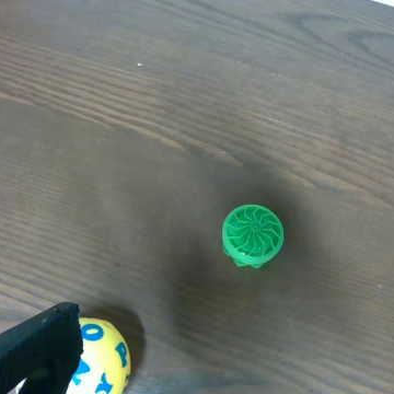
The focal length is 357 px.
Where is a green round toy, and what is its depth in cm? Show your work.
Location: (252, 234)
Edges: (253, 203), (253, 267)
Apparent span = 267 − 203 = 64 px
Physical span ≈ 5.4 cm
Distance = focal length × physical span ÷ apparent span = 357 × 5.4 ÷ 64 = 30.1 cm
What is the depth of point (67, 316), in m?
0.09
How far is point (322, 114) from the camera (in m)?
0.40
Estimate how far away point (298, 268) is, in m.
0.32
